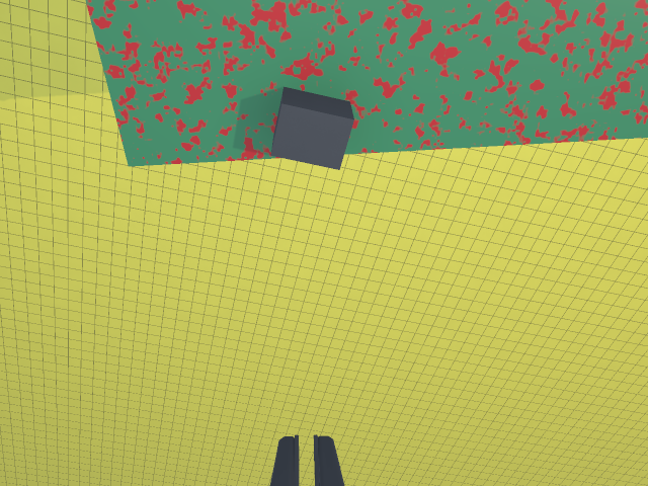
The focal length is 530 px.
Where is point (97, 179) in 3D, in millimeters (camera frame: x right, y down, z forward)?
(-510, -143, 1165)

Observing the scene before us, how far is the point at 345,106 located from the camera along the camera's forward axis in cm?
29.4

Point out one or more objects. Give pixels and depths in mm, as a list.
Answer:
- block (312, 129): 281 mm

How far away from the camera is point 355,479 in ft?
5.883

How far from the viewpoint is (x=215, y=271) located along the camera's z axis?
1312mm

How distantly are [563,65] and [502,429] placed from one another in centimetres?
158.4

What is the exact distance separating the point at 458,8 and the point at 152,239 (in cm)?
109.4

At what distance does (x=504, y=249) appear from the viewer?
130.2cm

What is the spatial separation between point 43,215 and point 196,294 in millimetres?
412

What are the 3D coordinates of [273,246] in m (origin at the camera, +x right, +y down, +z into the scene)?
(-0.122, 0.008, 1.276)

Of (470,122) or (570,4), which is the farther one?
(470,122)

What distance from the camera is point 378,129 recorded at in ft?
1.031

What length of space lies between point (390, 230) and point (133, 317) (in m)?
0.715

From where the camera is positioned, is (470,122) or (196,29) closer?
(196,29)

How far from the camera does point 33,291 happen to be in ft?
4.356

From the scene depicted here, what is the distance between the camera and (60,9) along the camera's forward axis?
973 mm

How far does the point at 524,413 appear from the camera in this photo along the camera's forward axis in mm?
1629
